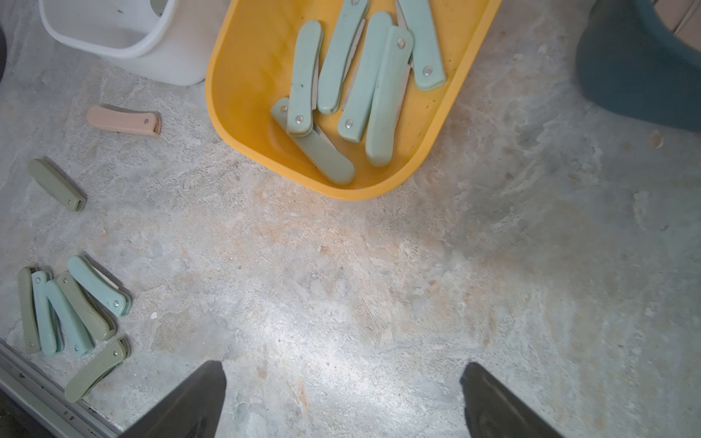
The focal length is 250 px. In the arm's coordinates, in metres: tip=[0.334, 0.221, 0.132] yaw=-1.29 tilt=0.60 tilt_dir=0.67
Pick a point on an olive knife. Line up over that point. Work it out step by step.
Olive knife: pixel (57, 184)
Going straight down, the gripper lands at: (377, 307)
Gap right in the image ≈ -0.399 m
Gap up in the image ≈ 0.119 m
Image right, in the arm's axes = (cos(yaw), sin(yaw)) = (cos(-1.29), sin(-1.29)) = (0.277, -0.961)
Image up, in the arm's axes = (-sin(yaw), cos(yaw)) = (0.961, 0.277)
Move = gap right × image right + gap up × image up = -0.399 × (0.277, -0.961) + 0.119 × (0.961, 0.277) = (0.004, 0.416) m
Target = tip + move = (0.334, 0.221) + (0.004, 0.416) = (0.338, 0.637) m
Distance to move = √(0.004² + 0.416²) = 0.416 m
Lined up already (within 0.02 m)? 0.416 ≥ 0.02, so no
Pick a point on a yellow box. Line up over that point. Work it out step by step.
Yellow box: pixel (227, 95)
Going straight down, the gripper lands at: (377, 307)
Gap right in the image ≈ -0.105 m
Gap up in the image ≈ 0.152 m
Image right, in the arm's axes = (cos(yaw), sin(yaw)) = (cos(-1.29), sin(-1.29)) = (0.277, -0.961)
Image up, in the arm's axes = (-sin(yaw), cos(yaw)) = (0.961, 0.277)
Move = gap right × image right + gap up × image up = -0.105 × (0.277, -0.961) + 0.152 × (0.961, 0.277) = (0.117, 0.143) m
Target = tip + move = (0.334, 0.221) + (0.117, 0.143) = (0.451, 0.364) m
Distance to move = √(0.117² + 0.143²) = 0.185 m
Lined up already (within 0.02 m)? 0.185 ≥ 0.02, so no
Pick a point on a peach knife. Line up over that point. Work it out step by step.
Peach knife: pixel (123, 121)
Going straight down, the gripper lands at: (377, 307)
Gap right in the image ≈ -0.286 m
Gap up in the image ≈ 0.179 m
Image right, in the arm's axes = (cos(yaw), sin(yaw)) = (cos(-1.29), sin(-1.29)) = (0.277, -0.961)
Image up, in the arm's axes = (-sin(yaw), cos(yaw)) = (0.961, 0.277)
Move = gap right × image right + gap up × image up = -0.286 × (0.277, -0.961) + 0.179 × (0.961, 0.277) = (0.093, 0.324) m
Target = tip + move = (0.334, 0.221) + (0.093, 0.324) = (0.427, 0.545) m
Distance to move = √(0.093² + 0.324²) = 0.337 m
Lined up already (within 0.02 m)? 0.337 ≥ 0.02, so no
